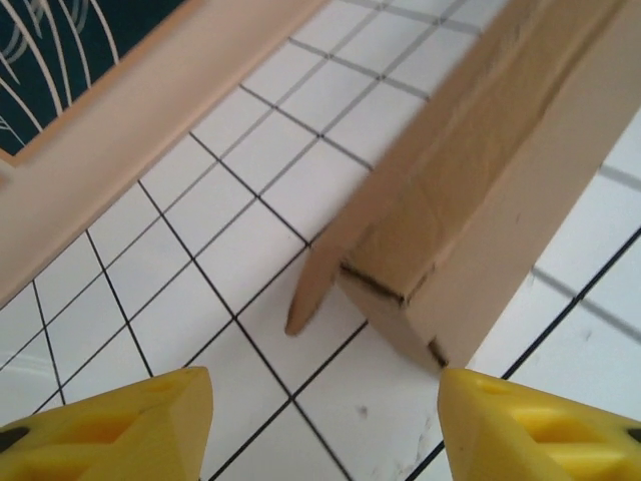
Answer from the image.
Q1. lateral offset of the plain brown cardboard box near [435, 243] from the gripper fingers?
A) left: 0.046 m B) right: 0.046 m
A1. B) right: 0.046 m

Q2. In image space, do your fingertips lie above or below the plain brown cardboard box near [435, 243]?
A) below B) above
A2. A) below

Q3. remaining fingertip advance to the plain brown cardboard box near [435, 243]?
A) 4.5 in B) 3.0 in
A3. B) 3.0 in

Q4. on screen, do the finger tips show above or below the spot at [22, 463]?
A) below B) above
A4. B) above

